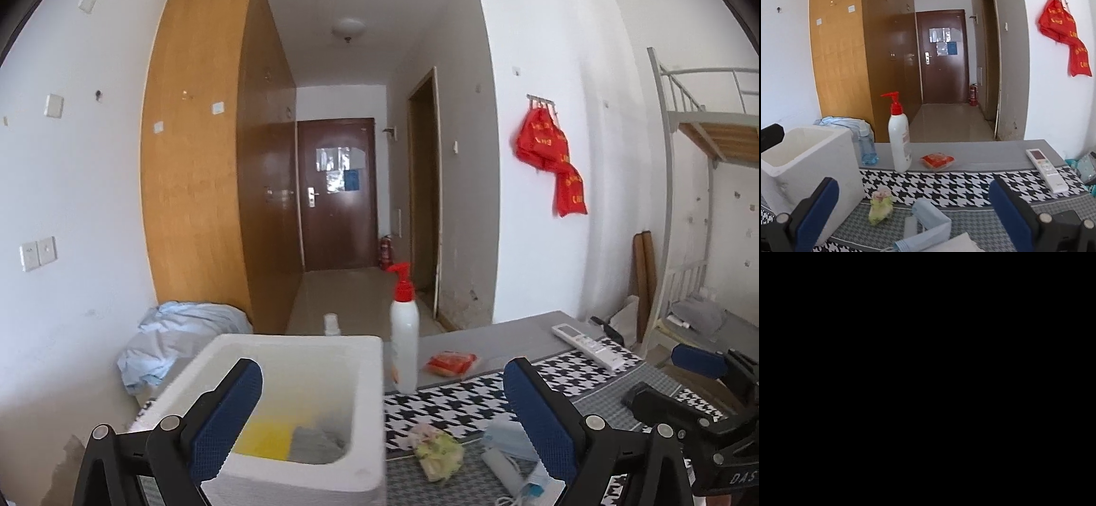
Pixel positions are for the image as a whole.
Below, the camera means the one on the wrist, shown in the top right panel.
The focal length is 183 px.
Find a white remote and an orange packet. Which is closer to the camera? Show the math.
White remote: at (1046, 169), depth ~ 34.9 cm
Orange packet: at (936, 159), depth ~ 45.7 cm
Compare the depths: 34.9 < 45.7
Closer: white remote
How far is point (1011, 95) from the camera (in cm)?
155.9
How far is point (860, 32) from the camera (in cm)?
131.3
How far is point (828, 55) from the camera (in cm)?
143.2
